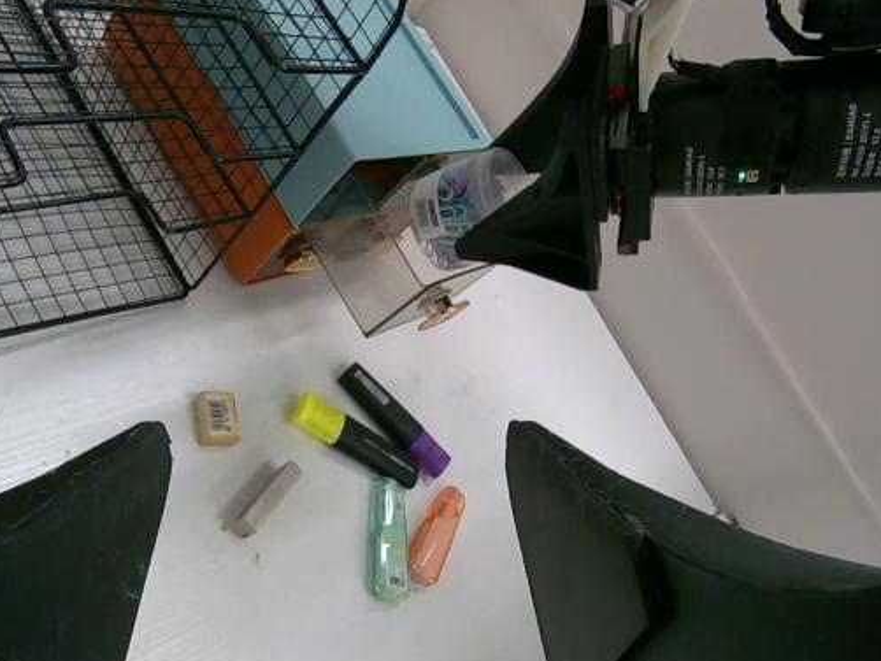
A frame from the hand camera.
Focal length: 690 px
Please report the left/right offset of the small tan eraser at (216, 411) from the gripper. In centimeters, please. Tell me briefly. Just about 8.2 cm left.
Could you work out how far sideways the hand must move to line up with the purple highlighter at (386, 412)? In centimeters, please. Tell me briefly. From here, 2.7 cm right.
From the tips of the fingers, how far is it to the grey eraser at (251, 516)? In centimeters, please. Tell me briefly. It's 27.1 cm.
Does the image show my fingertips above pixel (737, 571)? Yes.
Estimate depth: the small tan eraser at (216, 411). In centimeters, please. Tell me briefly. Estimated at 42.7 cm.
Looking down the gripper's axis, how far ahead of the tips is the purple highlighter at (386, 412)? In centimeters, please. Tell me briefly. Around 21.1 cm to go.
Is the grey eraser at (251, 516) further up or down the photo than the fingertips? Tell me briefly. The grey eraser at (251, 516) is further down in the photo.
